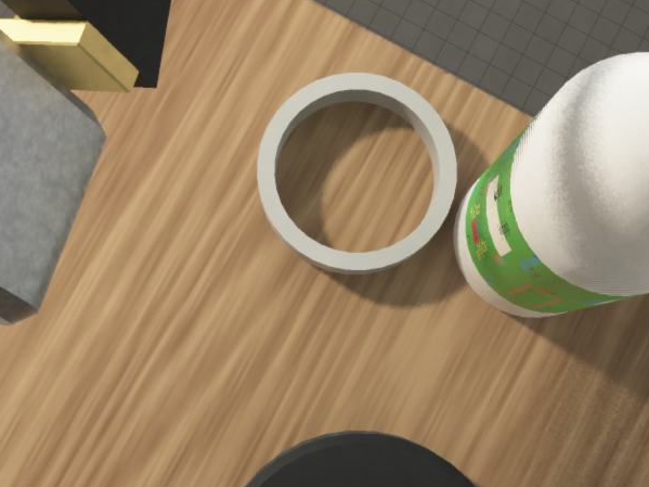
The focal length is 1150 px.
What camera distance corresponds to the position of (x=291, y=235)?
1.712ft

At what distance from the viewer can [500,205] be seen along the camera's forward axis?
420 millimetres

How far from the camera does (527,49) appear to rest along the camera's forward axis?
4.492 ft

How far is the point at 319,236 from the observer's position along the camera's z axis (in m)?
0.55

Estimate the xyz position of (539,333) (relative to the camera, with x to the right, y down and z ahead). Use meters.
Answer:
(0.101, 0.043, 0.543)

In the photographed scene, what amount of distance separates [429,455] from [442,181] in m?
0.12

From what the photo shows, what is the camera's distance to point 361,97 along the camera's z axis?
0.55 metres

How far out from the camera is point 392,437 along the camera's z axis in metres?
0.51

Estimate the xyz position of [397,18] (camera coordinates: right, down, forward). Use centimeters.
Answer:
(8.7, -26.8, 137.0)

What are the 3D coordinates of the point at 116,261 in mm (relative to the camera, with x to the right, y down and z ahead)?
(-98, 9, 543)

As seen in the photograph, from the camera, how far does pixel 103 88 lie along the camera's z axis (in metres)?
0.25

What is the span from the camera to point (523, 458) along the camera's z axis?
1.760 feet

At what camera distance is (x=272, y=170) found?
0.53 metres
